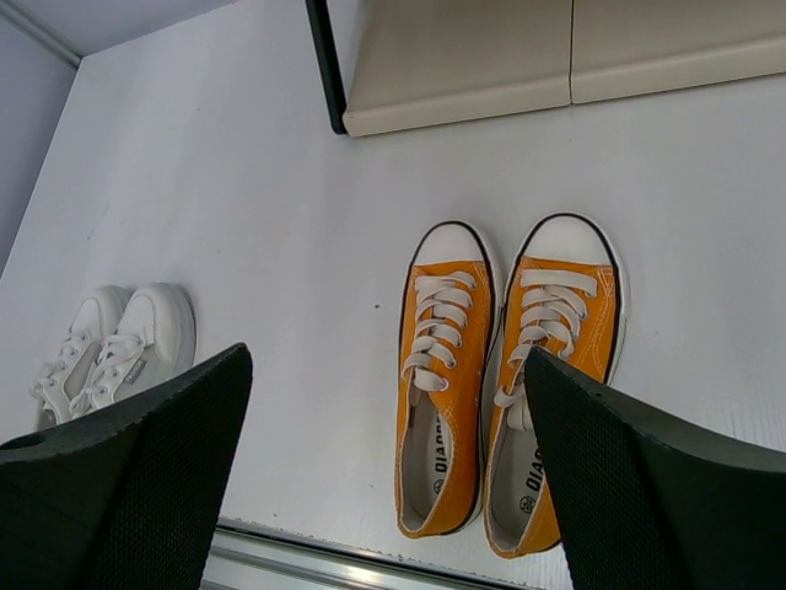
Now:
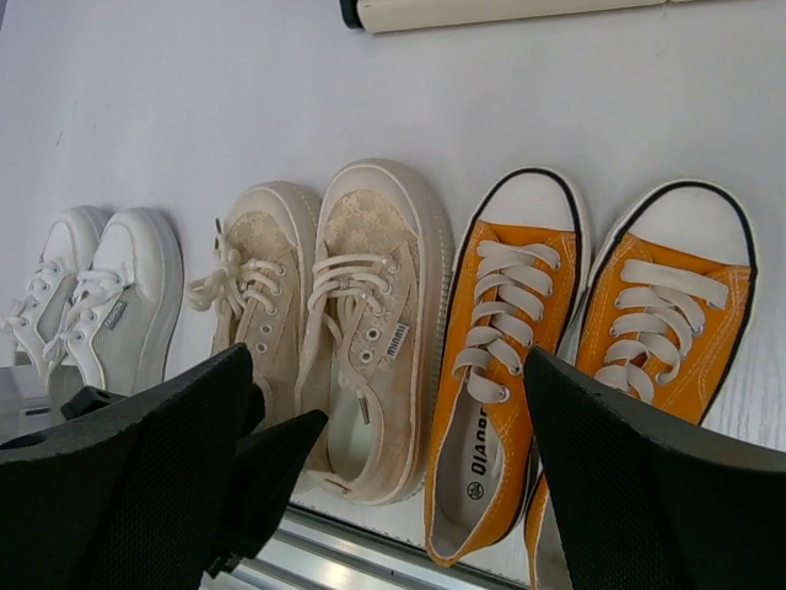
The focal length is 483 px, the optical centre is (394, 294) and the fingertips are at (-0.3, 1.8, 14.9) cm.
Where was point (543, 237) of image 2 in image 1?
[460, 267]
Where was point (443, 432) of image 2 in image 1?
[403, 428]
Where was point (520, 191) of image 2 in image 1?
[440, 238]
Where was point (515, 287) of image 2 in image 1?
[443, 304]
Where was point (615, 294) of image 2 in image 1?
[520, 299]
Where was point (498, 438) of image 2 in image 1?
[446, 424]
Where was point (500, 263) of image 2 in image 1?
[431, 291]
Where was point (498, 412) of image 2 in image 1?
[441, 399]
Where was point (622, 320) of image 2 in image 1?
[526, 314]
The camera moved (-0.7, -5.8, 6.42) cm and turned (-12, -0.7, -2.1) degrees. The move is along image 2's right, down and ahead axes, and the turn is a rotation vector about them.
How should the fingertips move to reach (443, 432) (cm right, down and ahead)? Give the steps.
In image 1: (403, 428)
Lens distortion: small
Corrected for the turn = (403, 428) rotated by (12, 0.7, 2.1) degrees = (406, 324)
Shift in y = 324 - 432 = -108 px
Pixels from centre = 324 - 294 = 30 px
Depth = (focal length * move down - pixels from centre * move ahead) / shift = (483 * (-5.8) - 30 * 6.42) / (-108) = (-2801.4 - 192.6) / (-108) = -2994 / (-108) = 27.7 cm
Right of the camera = (x - centre x) * depth / focal length = (443 - 394) * 27.7 / 483 = 2.8 cm
Down from the camera = (y - centre y) * depth / focal length = (432 - 294) * 27.7 / 483 = 7.9 cm
From the fingertips = (right, down, depth) - fingertips = (2.8, 7.9, 27.7) - (-0.3, 1.8, 14.9) = (3.1, 6.1, 12.8) cm
If I closed now, would that point be between the fingertips? no
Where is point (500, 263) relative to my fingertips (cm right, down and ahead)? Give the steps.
In image 1: (431, 291)
Lens distortion: small
Corrected for the turn = (431, 291) rotated by (12, 0.7, 2.1) degrees = (440, 190)
Shift in y = 190 - 263 = -73 px
Pixels from centre = 190 - 294 = -104 px
Depth = (focal length * move down - pixels from centre * move ahead) / shift = (483 * (-5.8) - (-104) * 6.42) / (-73) = (-2801.4 - (-667.68)) / (-73) = -2133.72 / (-73) = 29.2 cm
Right of the camera = (x - centre x) * depth / focal length = (500 - 394) * 29.2 / 483 = 6.4 cm
Down from the camera = (y - centre y) * depth / focal length = (263 - 294) * 29.2 / 483 = -1.9 cm
From the fingertips = (right, down, depth) - fingertips = (6.4, -1.9, 29.2) - (-0.3, 1.8, 14.9) = (6.7, -3.7, 14.3) cm
If I closed now, would that point be between the fingertips? no
